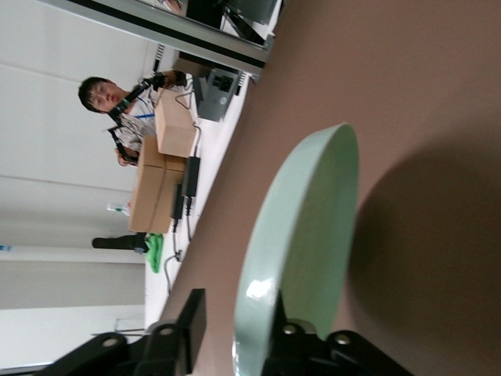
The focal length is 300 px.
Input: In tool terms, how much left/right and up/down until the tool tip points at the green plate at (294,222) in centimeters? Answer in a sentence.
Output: To line the gripper up with the green plate, it should move 2.9 cm right and 5.1 cm up.
